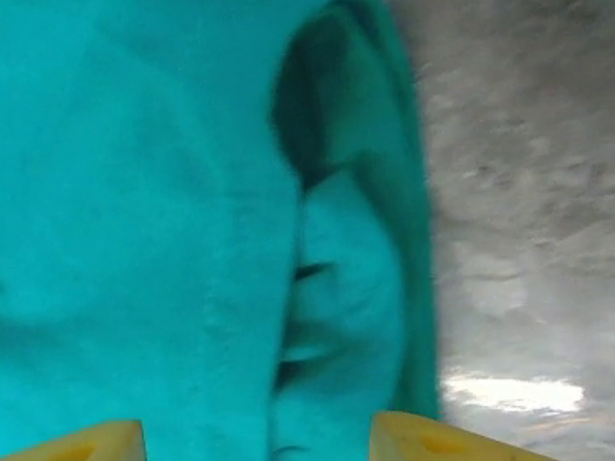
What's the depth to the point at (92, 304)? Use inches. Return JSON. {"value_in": 6.1}
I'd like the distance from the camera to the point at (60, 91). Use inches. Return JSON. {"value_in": 5.7}
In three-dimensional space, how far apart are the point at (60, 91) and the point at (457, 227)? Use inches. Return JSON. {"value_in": 3.6}
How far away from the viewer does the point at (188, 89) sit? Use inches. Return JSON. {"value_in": 5.1}
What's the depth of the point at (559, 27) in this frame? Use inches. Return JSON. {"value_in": 4.4}
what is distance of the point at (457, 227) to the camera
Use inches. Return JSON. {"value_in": 5.1}
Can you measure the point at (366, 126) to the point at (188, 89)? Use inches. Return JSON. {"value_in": 1.4}
